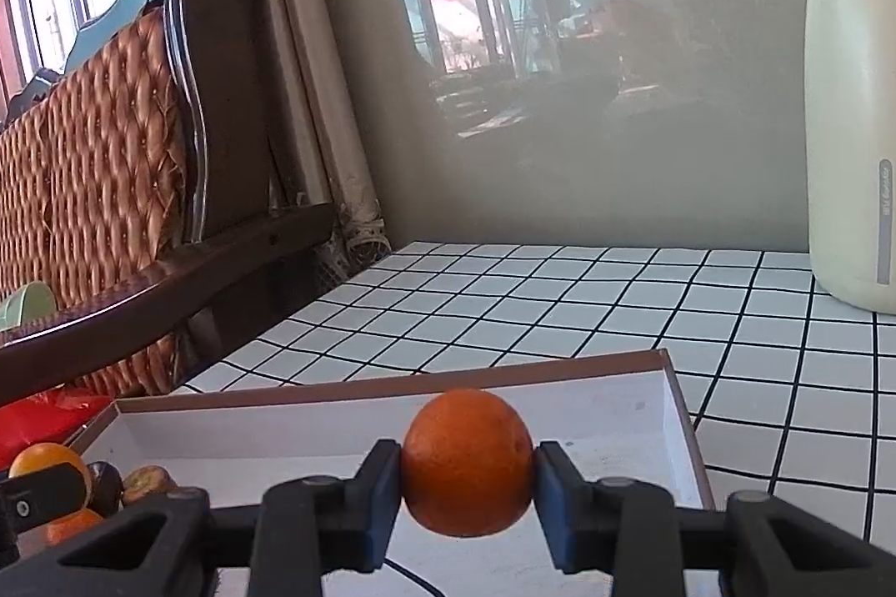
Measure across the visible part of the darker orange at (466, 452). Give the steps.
True size ~ 3.2 cm
Edges: (463, 390), (471, 538)
Size in the image = sqrt((471 - 463)**2 + (538 - 390)**2) = 148 px
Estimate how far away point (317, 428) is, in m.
0.323
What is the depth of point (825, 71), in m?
0.318
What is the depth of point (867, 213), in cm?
32.0
